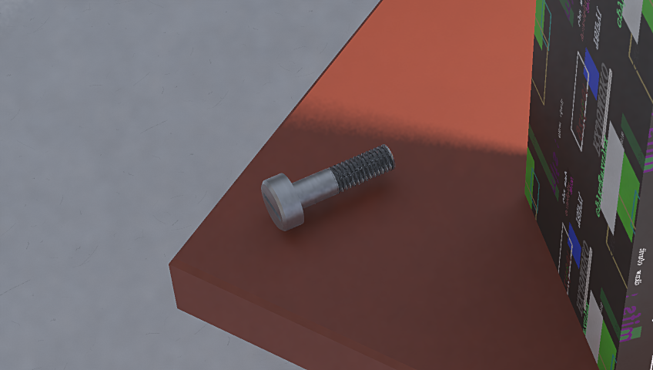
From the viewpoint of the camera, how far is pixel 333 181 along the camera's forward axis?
23.17 inches

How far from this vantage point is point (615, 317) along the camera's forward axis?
20.31 inches

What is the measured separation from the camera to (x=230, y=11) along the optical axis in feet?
5.17

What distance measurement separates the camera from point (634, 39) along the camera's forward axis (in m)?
0.44

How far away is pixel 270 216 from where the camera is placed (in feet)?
1.95

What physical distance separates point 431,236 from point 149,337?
784mm

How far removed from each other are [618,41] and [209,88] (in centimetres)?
107.8

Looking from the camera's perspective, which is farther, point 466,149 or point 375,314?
point 466,149

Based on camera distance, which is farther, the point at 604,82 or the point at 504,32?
the point at 504,32

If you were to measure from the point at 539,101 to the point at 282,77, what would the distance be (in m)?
0.98

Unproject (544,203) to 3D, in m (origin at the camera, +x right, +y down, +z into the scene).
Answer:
(0.073, 0.006, 0.571)

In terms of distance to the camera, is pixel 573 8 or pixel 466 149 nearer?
pixel 573 8

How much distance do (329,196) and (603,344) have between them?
11.1cm

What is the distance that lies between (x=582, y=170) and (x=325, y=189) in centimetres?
10.6

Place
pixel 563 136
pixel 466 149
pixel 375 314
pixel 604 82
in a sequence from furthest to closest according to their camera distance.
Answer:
pixel 466 149 > pixel 375 314 > pixel 563 136 > pixel 604 82

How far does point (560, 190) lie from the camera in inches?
21.52

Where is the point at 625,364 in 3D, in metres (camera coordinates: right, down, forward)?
(0.092, 0.056, 0.528)

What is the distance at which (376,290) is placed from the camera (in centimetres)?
57.4

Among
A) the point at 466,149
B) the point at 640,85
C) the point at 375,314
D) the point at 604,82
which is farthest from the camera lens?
the point at 466,149

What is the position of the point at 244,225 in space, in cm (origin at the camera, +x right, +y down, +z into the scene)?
(-2.9, 1.4, 59.5)

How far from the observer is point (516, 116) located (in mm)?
621

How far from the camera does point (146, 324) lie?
1353 millimetres

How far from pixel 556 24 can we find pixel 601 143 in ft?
0.14
